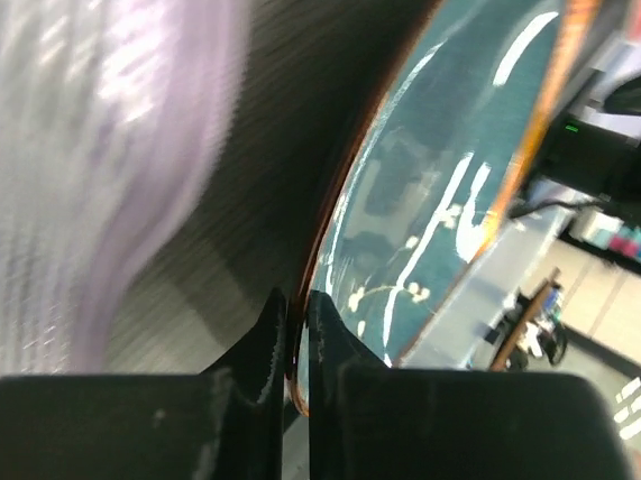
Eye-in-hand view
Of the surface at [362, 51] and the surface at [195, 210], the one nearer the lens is the surface at [195, 210].
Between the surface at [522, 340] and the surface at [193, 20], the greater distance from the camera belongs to the surface at [522, 340].
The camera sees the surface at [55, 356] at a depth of 4.1 inches.
